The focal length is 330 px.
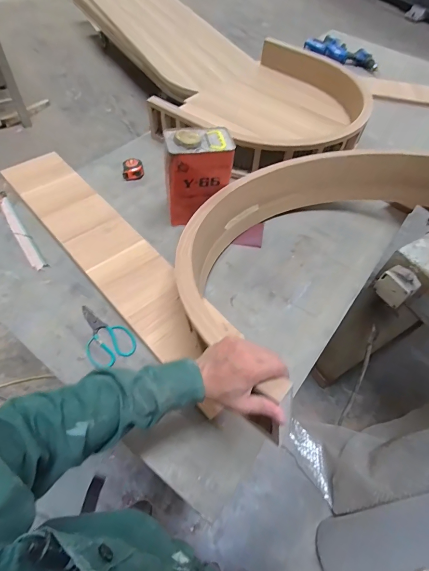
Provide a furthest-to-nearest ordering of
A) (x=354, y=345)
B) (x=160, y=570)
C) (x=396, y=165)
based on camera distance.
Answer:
(x=354, y=345) → (x=396, y=165) → (x=160, y=570)

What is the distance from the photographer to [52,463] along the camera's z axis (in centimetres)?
35.9

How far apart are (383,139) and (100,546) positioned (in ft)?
5.760

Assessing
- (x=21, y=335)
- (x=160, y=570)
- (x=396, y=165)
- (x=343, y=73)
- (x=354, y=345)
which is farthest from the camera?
(x=343, y=73)

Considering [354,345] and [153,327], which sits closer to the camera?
[153,327]

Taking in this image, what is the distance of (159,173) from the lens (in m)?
1.129

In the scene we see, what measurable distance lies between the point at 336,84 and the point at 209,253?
132.0 centimetres

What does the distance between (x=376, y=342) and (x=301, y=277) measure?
0.393m

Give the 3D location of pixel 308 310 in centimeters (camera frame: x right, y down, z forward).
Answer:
(24.3, 6.6, 85.2)

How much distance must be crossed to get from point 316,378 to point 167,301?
104.4 centimetres

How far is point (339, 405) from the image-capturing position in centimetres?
147.9

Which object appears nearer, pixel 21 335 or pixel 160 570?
pixel 160 570

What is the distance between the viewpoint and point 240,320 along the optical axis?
816 millimetres

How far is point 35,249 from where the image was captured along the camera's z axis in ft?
2.882

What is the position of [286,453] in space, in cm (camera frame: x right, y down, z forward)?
(29.1, 68.0, 132.5)

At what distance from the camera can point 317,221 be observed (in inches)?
40.82

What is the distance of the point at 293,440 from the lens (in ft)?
4.423

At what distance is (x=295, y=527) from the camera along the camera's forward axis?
4.044 ft

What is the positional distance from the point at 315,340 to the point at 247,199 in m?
0.420

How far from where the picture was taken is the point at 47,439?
0.353 meters

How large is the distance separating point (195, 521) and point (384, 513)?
24.95 inches

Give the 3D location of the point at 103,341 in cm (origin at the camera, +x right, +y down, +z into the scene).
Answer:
(-25.5, 12.8, 75.5)

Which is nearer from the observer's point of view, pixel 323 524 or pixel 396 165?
pixel 396 165
